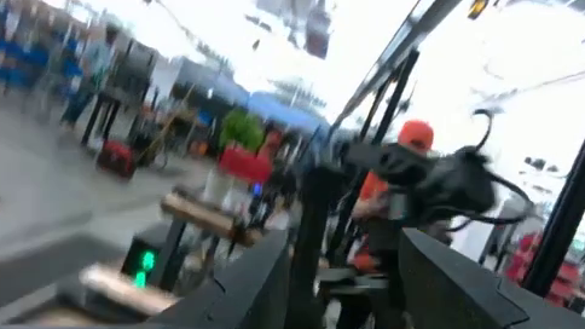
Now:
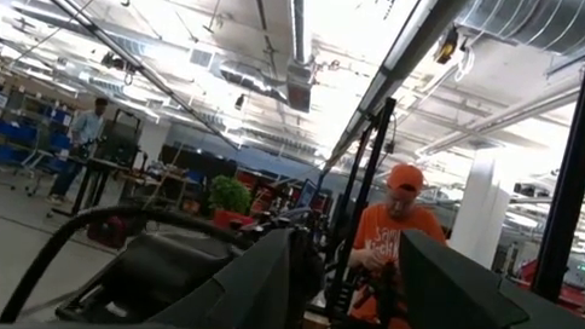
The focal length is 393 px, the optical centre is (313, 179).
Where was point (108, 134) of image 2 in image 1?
[120, 65]
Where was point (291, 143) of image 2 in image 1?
[304, 93]
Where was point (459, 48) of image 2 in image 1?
[492, 5]
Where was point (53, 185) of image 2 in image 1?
[64, 112]
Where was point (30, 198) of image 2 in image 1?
[40, 124]
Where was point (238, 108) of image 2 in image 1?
[254, 51]
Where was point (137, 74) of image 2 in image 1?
[152, 4]
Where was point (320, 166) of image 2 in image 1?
[332, 120]
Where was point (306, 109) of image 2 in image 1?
[323, 58]
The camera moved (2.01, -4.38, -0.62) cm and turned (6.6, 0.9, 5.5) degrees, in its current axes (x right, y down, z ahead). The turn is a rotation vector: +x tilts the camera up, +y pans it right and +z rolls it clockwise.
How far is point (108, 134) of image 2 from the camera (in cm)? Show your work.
In image 1: (120, 65)
Lens distortion: small
Without the rotation = (120, 65) rotated by (-6.6, -0.9, -5.5) degrees = (109, 131)
Parallax in y = 131 − 134 = -3 px, too small to triangulate
Depth ≈ 547.9 cm
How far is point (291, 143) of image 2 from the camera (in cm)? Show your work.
In image 1: (304, 93)
Lens distortion: small
Without the rotation = (304, 93) rotated by (-6.6, -0.9, -5.5) degrees = (292, 141)
Parallax in y = 141 − 143 = -2 px, too small to triangulate
Depth ≈ 596.7 cm
